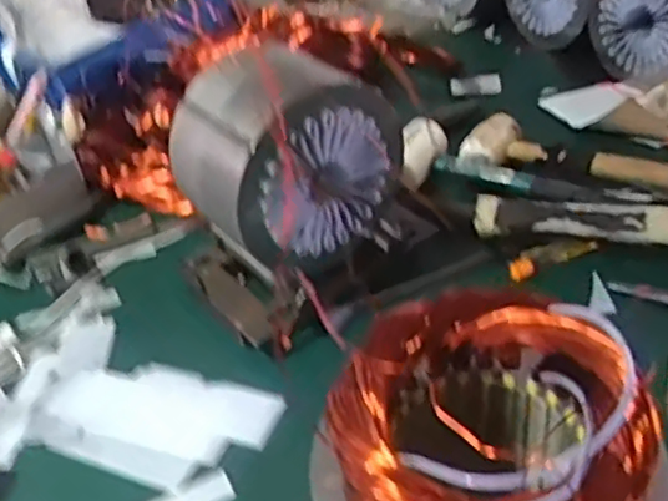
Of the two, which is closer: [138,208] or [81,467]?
[81,467]

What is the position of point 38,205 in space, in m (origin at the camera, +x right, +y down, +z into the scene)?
(-0.299, -0.046, 0.773)

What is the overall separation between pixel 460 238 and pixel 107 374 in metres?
0.328

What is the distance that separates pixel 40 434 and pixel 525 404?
0.391m

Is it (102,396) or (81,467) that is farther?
(102,396)

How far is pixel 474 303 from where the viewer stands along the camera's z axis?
365 millimetres

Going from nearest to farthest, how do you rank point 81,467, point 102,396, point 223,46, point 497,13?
point 81,467
point 102,396
point 223,46
point 497,13

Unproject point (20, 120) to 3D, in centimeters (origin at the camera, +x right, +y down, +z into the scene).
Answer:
(-32.9, -13.7, 80.5)

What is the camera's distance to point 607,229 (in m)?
0.628

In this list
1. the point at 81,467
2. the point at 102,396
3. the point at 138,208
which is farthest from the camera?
the point at 138,208

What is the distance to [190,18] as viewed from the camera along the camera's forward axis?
1.114 m

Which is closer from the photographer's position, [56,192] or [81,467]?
[81,467]

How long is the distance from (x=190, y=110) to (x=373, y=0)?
2.273 ft

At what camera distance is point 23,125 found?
31.74 inches

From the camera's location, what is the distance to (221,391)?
1.934ft

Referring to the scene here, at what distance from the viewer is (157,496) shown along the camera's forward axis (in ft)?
1.717

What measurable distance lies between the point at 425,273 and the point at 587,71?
20.75 inches

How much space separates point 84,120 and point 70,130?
24 mm

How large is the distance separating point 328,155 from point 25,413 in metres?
0.314

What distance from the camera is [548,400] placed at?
35.5 centimetres

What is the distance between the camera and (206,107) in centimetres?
58.0

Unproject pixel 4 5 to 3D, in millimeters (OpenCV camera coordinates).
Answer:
(-414, -308, 964)

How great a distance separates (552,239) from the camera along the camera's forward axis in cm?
65.0
